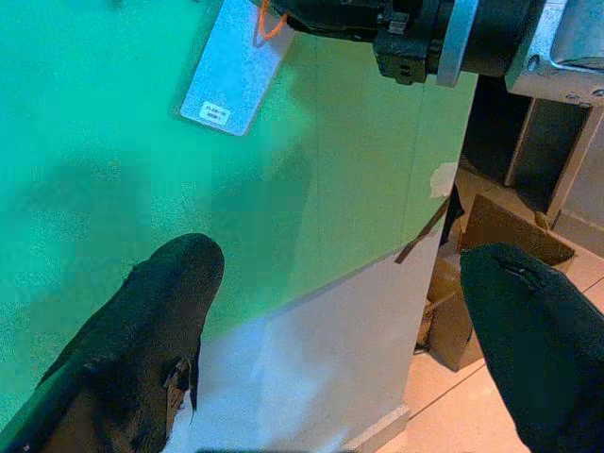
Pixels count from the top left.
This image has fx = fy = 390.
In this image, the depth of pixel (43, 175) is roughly nine inches.
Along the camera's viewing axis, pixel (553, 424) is three inches out.
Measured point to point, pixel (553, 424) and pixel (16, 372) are thirteen inches apart.
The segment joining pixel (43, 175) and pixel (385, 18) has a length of eight inches.
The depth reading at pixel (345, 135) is thirteen inches.
